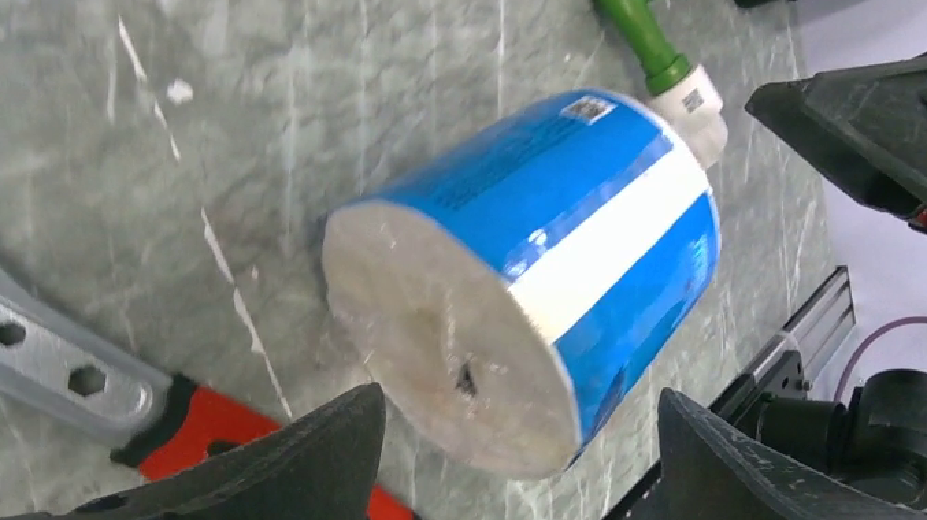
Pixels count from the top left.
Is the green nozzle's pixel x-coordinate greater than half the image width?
yes
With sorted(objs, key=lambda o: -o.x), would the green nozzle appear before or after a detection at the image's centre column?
before
